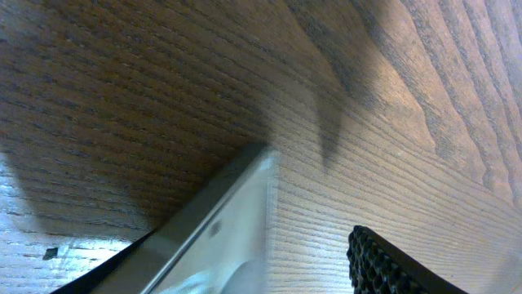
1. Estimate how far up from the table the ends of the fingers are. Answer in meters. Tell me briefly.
The tips are 0.016m up.
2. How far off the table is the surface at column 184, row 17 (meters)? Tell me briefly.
It's 0.000m up.
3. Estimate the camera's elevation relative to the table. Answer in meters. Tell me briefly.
The camera is at 0.078m.
